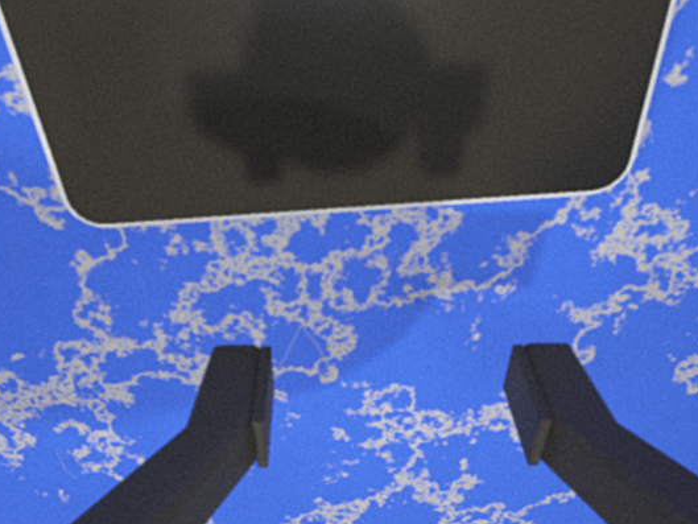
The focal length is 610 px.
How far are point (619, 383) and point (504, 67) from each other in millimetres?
126

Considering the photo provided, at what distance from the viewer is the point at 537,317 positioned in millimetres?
192

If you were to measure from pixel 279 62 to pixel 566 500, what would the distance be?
0.210 meters

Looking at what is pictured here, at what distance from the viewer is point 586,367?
20.6 centimetres

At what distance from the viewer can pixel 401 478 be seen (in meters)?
0.235

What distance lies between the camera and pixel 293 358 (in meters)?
0.195

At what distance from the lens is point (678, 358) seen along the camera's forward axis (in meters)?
0.207

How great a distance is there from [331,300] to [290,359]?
0.027 m

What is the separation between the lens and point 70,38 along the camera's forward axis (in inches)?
5.01

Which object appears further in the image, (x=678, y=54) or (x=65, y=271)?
(x=65, y=271)

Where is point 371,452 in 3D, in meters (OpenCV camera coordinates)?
(0.008, 0.070, 0.225)

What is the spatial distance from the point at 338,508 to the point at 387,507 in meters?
0.020

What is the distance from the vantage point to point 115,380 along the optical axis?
7.72 inches

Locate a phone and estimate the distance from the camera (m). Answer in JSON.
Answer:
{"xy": [331, 78], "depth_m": 0.136}

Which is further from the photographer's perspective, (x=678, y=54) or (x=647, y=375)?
(x=647, y=375)

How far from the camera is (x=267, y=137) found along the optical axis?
5.64 inches

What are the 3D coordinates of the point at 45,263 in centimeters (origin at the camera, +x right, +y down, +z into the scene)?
(-8.5, 0.0, 16.8)

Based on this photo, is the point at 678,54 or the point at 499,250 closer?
the point at 678,54
